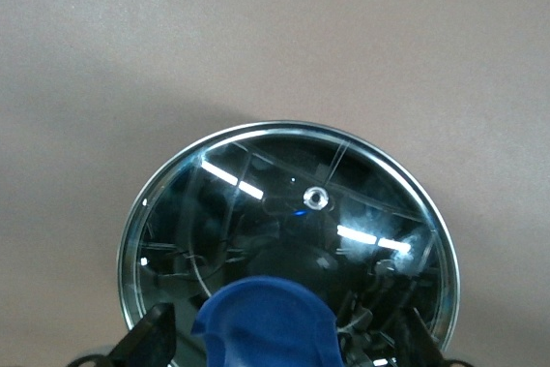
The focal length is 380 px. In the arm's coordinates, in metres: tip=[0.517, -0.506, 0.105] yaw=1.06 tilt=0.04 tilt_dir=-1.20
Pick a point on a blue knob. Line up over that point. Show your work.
Blue knob: at (270, 343)
Where the gripper would land: (285, 328)
Error right in the image ≈ -0.005 m
Error up in the image ≈ 0.004 m
Image right, in the arm's axes = (cos(yaw), sin(yaw)) = (cos(1.06), sin(1.06)) = (0.489, 0.872)
Image up, in the arm's axes = (-sin(yaw), cos(yaw)) = (-0.872, 0.489)
Move = error right × image right + error up × image up = -0.005 × (0.489, 0.872) + 0.004 × (-0.872, 0.489) = (-0.006, -0.002) m
Goal = tip + move = (0.517, -0.506) + (-0.006, -0.002) = (0.511, -0.508) m
Distance to move = √((-0.006)² + (-0.002)²) = 0.006 m
Lined up to begin with (within 0.02 m)? 0.006 < 0.02, so yes
